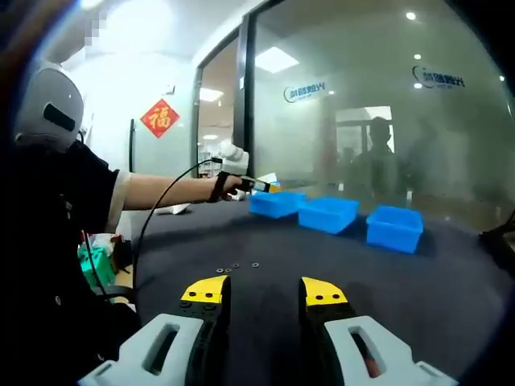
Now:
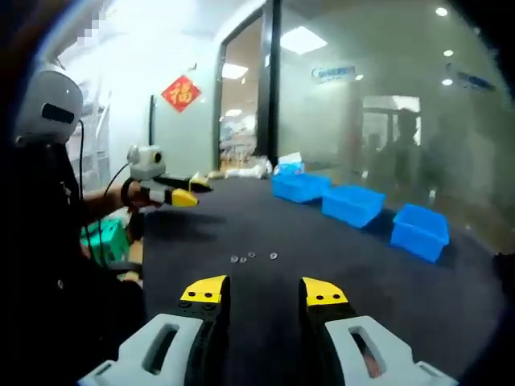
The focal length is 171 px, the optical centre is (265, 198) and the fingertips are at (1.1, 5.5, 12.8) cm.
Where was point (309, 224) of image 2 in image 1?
[287, 236]
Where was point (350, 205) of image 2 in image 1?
[325, 214]
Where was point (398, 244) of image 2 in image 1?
[374, 242]
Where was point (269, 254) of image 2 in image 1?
[251, 263]
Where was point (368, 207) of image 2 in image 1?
[343, 213]
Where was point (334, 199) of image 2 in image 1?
[310, 210]
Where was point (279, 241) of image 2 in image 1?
[260, 252]
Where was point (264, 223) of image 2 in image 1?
[244, 238]
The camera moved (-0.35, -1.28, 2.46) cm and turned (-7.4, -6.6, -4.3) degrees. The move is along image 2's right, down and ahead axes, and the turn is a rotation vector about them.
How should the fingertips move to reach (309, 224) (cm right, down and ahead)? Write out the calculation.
Same point in image 1: (287, 236)
Lens distortion: small
With the camera's turn undone = (287, 236) rotated by (7.4, 6.6, 4.3) degrees = (305, 216)
Disparity in y = 216 − 224 = -8 px, too small to triangulate
Depth by eye ≈ 33.4 cm
Right of the camera ≈ 8.9 cm
Down from the camera ≈ 5.4 cm
Offset = (right, down, depth) − fingertips = (8.9, 5.4, 33.4) − (1.1, 5.5, 12.8) = (7.8, -0.1, 20.6) cm
Would closing now pinch that exact spot? no
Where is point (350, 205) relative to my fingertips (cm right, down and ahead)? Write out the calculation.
Same point in image 1: (325, 214)
Lens distortion: small
With the camera's turn undone = (325, 214) rotated by (7.4, 6.6, 4.3) degrees = (347, 198)
Disparity in y = 198 − 205 = -7 px, too small to triangulate
Depth by eye ≈ 31.8 cm
Right of the camera ≈ 17.4 cm
Down from the camera ≈ 1.5 cm
Offset = (right, down, depth) − fingertips = (17.4, 1.5, 31.8) − (1.1, 5.5, 12.8) = (16.3, -4.0, 19.0) cm
Would closing now pinch that exact spot? no
